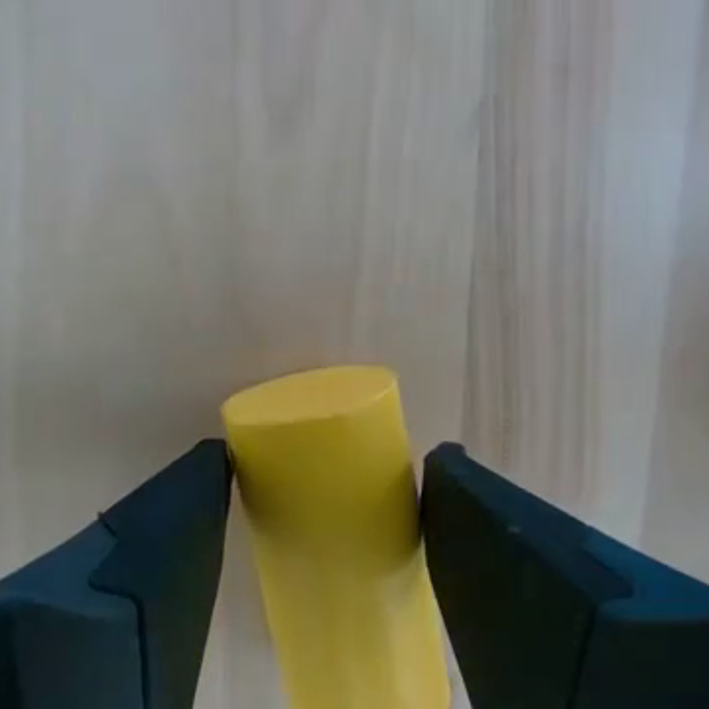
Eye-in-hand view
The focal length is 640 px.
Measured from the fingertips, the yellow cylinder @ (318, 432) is 1.9 cm away.
